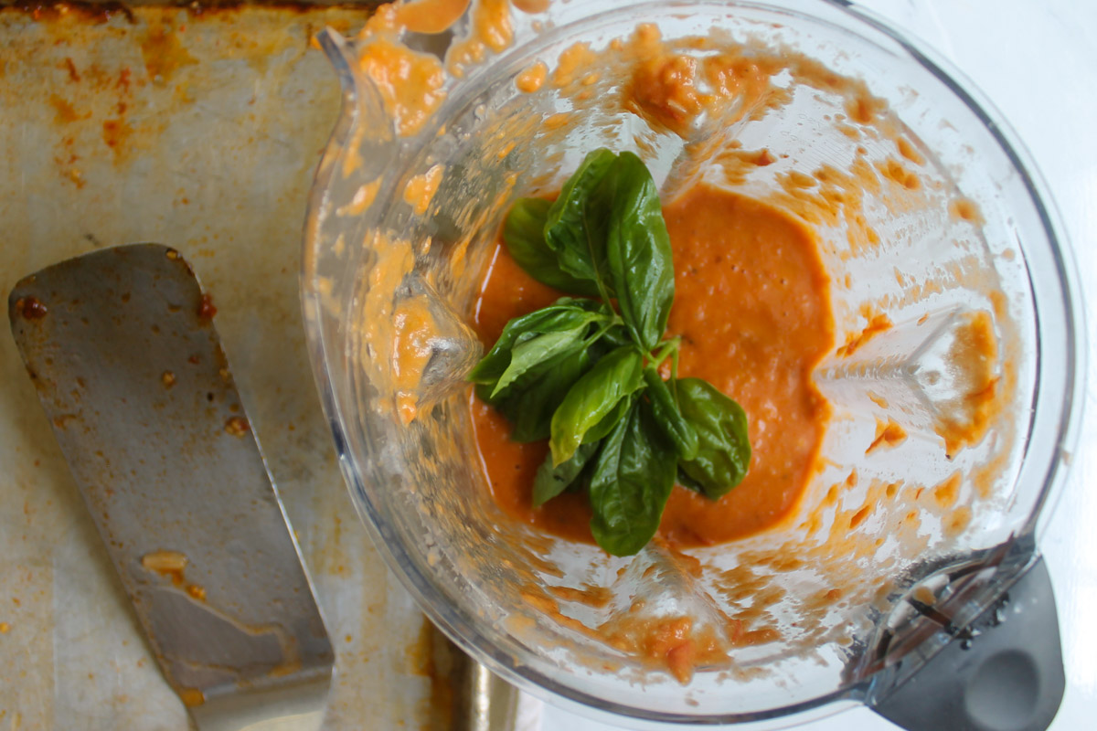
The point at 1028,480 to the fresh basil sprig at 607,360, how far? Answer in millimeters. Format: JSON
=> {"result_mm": 125}
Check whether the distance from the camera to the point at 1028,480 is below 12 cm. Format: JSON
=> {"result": false}
